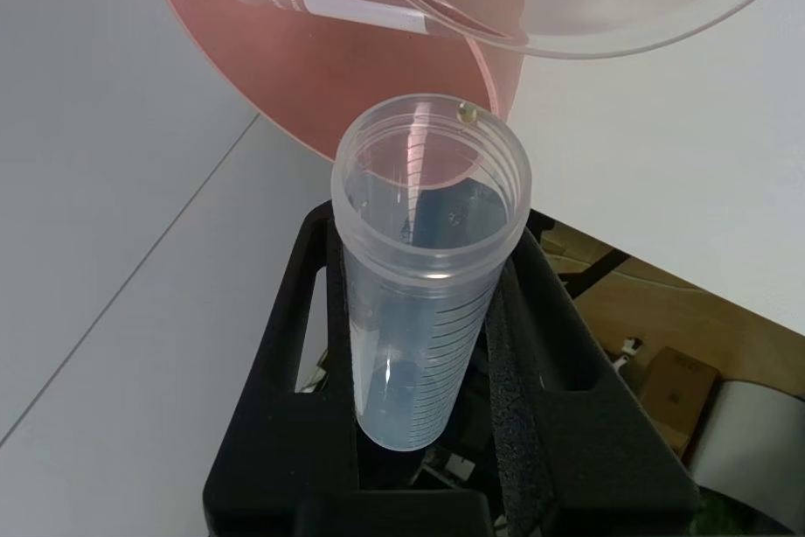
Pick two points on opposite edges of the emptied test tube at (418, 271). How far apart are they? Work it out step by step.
Physical span ≈ 3.1 cm
Edge pixels: (344, 280), (504, 262)
Span in the image = √((504 − 344)² + (280 − 262)²) = 161 px
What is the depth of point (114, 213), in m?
0.346
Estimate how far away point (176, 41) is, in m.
0.330
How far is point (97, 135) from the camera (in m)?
0.311
